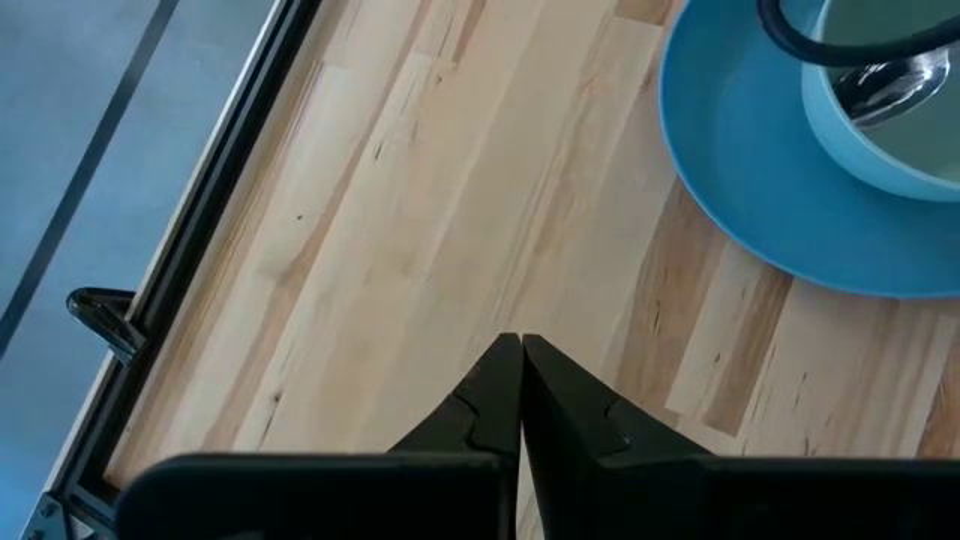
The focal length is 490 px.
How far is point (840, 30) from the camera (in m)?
0.245
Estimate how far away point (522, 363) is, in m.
0.089
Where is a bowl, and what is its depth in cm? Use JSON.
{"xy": [918, 149], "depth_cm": 28.8}
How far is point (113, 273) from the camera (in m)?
1.521
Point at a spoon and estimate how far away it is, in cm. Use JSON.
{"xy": [885, 89], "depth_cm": 29.2}
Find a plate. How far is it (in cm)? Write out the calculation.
Position in the image: (861, 240)
Opposite edges: (667, 45), (920, 296)
Apparent size = √((920 - 667)² + (296 - 45)²) = 356 px
True size ≈ 20.8 cm
Distance = focal length × true size / apparent size = 490 × 20.8 / 356 = 28.6 cm
